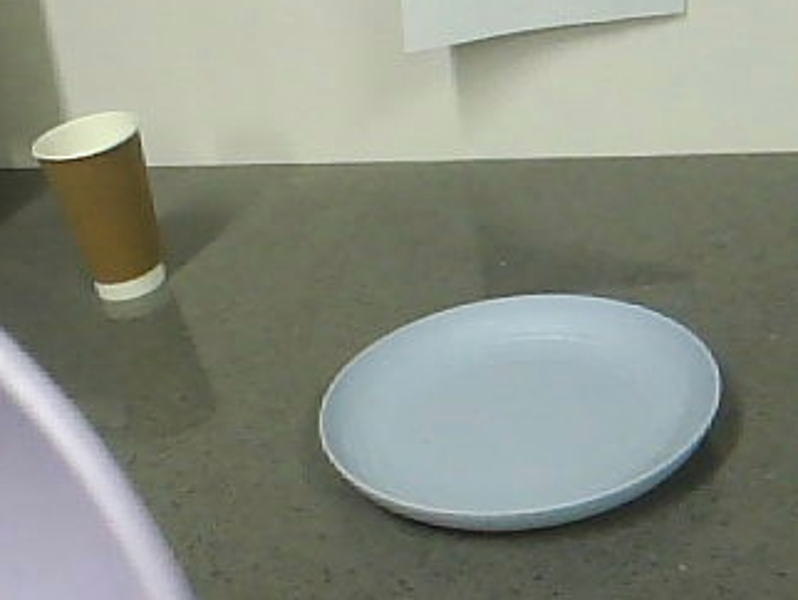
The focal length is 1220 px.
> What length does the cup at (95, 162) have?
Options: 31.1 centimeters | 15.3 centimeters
15.3 centimeters
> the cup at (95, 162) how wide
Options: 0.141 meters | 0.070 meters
0.070 meters
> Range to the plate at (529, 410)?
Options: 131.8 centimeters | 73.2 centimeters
73.2 centimeters
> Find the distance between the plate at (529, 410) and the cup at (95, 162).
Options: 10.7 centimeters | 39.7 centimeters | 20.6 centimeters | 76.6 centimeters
39.7 centimeters
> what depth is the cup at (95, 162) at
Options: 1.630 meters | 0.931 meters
0.931 meters
